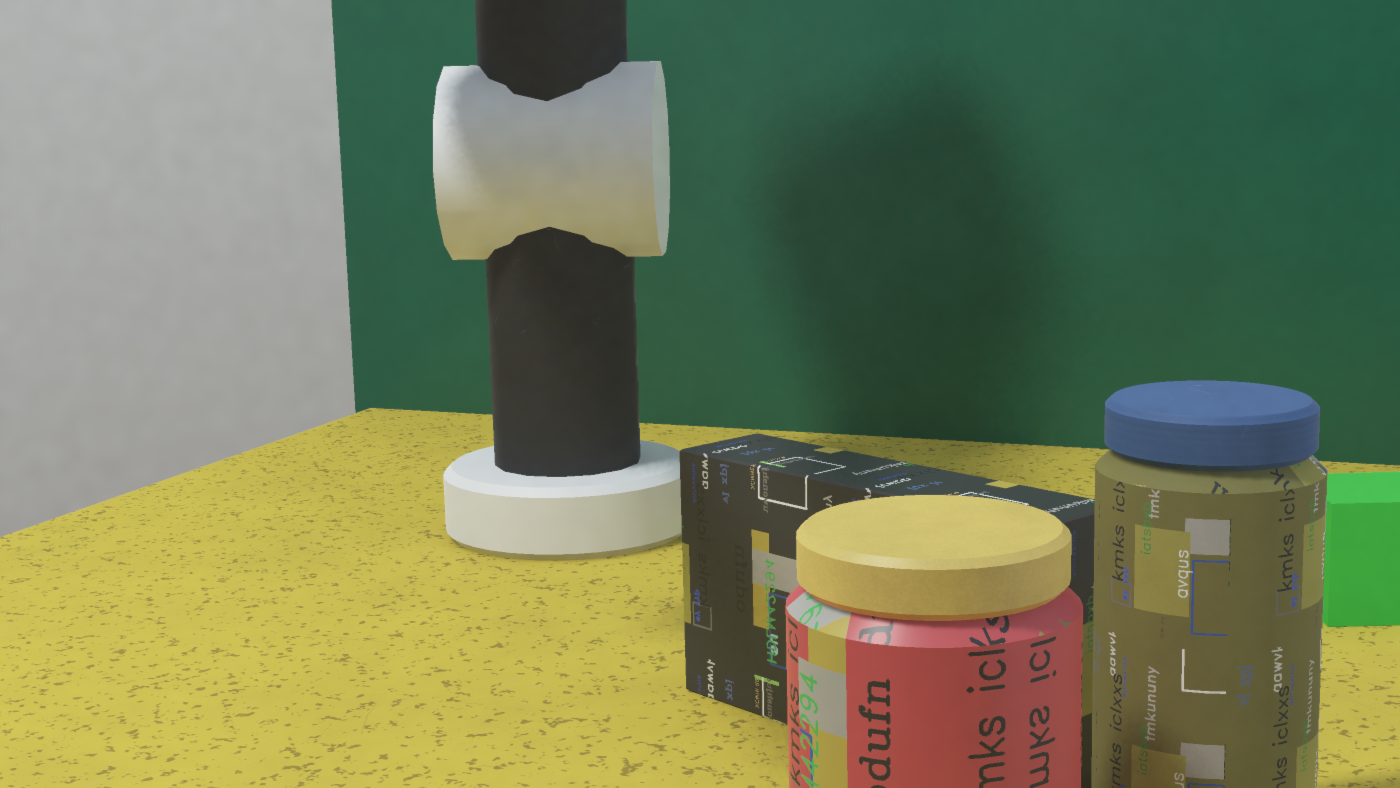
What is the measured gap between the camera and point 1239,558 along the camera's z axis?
52.4cm

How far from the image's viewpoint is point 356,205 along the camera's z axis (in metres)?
1.284

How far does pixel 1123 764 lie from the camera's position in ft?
1.805

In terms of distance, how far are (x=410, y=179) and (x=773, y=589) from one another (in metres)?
0.649

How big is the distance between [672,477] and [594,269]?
4.18 inches

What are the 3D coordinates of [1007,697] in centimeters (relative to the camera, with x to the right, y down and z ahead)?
(7.2, 7.2, 46.3)

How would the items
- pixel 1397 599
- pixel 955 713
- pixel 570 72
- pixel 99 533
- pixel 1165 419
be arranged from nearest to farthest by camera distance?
pixel 955 713 < pixel 1165 419 < pixel 1397 599 < pixel 570 72 < pixel 99 533

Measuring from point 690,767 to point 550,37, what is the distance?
1.249ft

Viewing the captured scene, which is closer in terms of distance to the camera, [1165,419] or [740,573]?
[1165,419]

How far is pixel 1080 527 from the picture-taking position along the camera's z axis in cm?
60.5

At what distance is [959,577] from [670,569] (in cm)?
44.7

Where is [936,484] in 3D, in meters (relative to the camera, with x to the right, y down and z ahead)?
(0.078, 0.030, 0.650)

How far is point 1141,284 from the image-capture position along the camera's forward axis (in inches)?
43.31

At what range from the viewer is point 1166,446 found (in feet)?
1.730

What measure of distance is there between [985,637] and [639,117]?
1.571 ft

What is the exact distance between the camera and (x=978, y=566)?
1.505 ft

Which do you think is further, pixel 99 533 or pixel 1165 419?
pixel 99 533

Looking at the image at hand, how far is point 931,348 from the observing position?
1153 mm

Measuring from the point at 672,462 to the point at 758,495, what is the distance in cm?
27.3

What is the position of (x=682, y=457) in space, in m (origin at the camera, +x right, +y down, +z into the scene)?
(-0.006, 0.023, 0.714)

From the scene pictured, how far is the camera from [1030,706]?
18.37 inches

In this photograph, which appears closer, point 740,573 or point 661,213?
point 740,573

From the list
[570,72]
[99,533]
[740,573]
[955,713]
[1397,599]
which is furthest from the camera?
[99,533]
